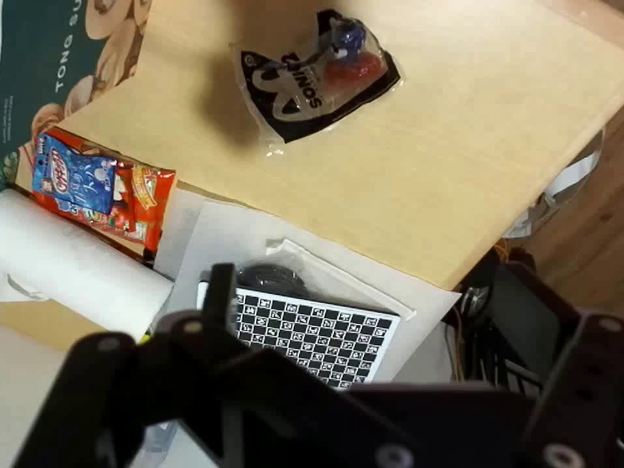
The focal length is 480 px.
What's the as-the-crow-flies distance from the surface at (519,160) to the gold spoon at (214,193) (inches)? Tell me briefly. There isn't a gold spoon in this view.
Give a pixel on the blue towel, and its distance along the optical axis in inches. I don't see the blue towel anywhere in the frame.
